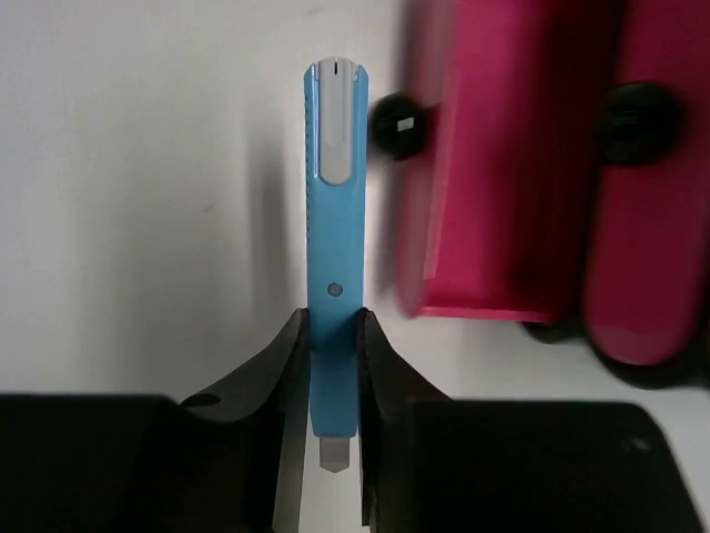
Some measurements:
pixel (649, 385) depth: 6.3 inches
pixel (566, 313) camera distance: 8.3 inches
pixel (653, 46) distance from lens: 6.4 inches
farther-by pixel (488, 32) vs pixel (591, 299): 1.8 inches
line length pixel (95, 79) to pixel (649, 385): 10.7 inches
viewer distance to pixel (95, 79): 8.0 inches
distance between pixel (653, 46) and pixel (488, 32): 3.6 inches
